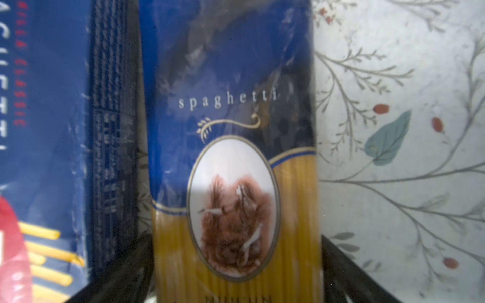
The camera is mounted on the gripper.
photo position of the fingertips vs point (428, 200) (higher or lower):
Lower.
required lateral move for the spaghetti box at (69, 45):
Left.
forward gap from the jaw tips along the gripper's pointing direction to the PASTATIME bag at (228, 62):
17 millimeters.
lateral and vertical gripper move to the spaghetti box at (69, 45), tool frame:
61 millimeters to the left / 91 millimeters up.
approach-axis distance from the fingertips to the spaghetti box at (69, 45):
13 millimeters.
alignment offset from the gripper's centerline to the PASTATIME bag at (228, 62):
1 millimeter to the left / 85 millimeters up.
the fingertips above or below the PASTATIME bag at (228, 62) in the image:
Below.
